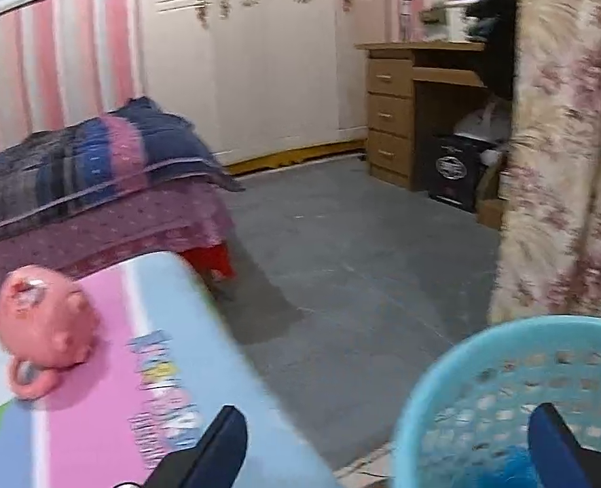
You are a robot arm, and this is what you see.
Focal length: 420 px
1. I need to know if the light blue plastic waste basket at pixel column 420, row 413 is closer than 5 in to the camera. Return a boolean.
False
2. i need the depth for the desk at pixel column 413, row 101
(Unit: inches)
Roughly 71.1 in
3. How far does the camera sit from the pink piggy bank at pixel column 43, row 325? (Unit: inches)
Roughly 10.5 in
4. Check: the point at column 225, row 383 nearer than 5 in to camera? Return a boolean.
False
